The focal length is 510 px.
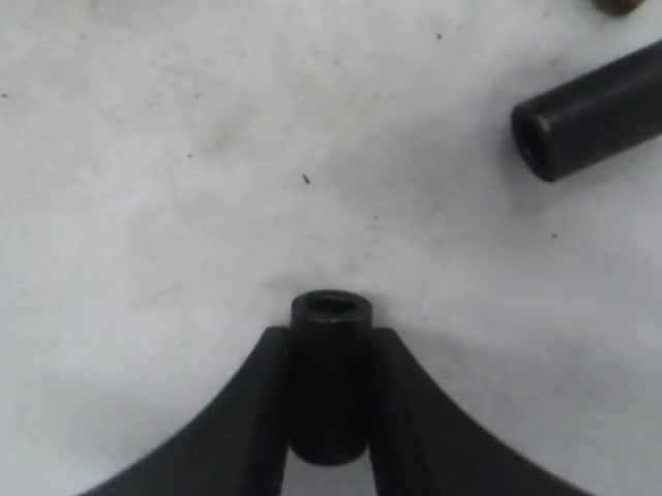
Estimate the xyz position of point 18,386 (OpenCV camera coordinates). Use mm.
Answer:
(-72, 37, 118)

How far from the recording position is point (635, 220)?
119 millimetres

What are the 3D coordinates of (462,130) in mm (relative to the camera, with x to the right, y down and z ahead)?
(29, -21, 113)

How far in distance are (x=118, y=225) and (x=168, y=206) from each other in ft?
0.039

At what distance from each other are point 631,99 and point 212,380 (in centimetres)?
10.8

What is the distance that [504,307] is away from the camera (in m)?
0.121

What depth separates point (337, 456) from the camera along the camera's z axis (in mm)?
106

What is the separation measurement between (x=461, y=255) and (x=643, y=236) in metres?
0.043

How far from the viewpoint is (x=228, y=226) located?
114mm

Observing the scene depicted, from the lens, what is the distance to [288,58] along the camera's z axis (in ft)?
0.356

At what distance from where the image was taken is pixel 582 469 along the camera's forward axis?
12.9cm

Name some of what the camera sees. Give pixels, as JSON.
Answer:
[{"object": "black sleeve", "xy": [331, 311]}]

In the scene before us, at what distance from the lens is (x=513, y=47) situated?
0.362ft

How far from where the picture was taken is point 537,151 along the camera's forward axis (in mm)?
108

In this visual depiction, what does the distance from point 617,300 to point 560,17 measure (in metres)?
0.066

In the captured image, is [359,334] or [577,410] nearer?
[359,334]
